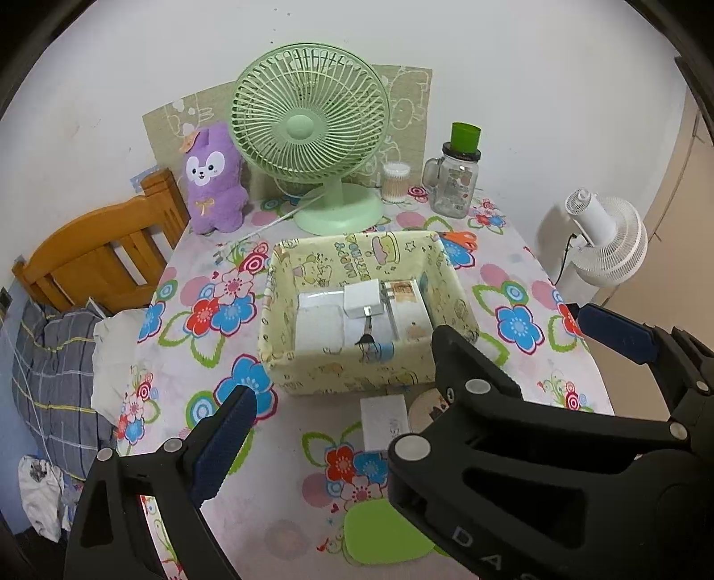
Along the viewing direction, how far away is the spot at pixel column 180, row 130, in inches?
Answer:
That's 15.0 in.
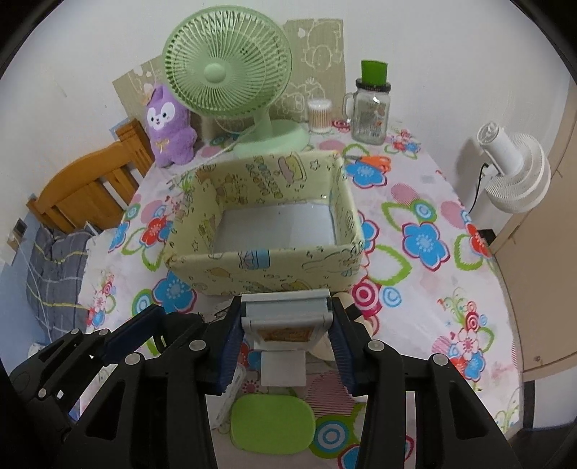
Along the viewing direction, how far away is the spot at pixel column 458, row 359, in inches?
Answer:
That's 7.3 in.
